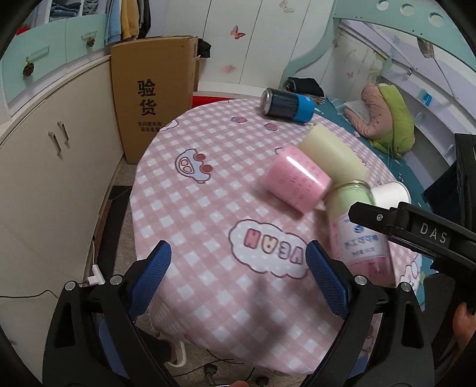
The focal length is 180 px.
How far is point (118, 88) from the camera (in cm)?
71.2
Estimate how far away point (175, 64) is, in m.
0.687
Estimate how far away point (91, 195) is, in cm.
70.2
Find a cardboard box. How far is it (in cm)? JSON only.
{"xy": [152, 71], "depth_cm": 69.1}
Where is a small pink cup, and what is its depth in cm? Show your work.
Pixel: (293, 176)
Edges: (273, 162), (322, 198)
Size in pixels = sqrt((322 - 273)^2 + (198 - 162)^2) = 61 px
True size: about 6.6 cm
Depth = focal length * true size / size in pixels = 180 * 6.6 / 61 = 19.5 cm
